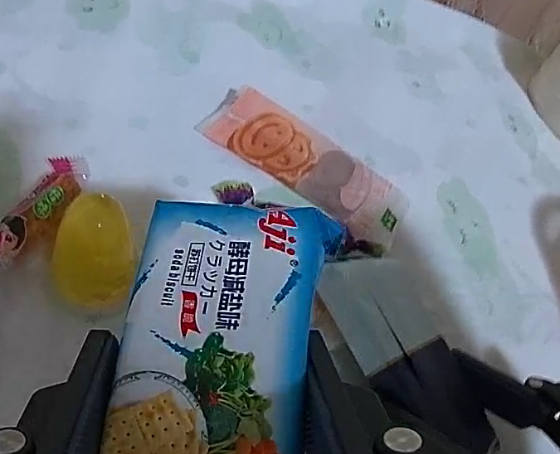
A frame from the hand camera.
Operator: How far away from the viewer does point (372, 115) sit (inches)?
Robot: 13.1
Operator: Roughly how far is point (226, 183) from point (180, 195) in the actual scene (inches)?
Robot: 1.0
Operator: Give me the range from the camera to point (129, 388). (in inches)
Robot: 3.8
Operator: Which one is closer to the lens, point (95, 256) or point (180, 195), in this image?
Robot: point (95, 256)
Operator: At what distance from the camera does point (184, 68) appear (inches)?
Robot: 11.7
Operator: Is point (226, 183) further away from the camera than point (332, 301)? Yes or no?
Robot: yes
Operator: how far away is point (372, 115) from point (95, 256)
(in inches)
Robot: 8.7
